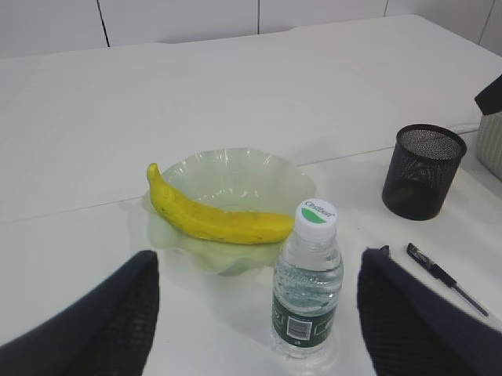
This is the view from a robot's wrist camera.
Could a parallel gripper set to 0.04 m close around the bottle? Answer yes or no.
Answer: No.
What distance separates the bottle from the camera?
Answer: 0.32 m.
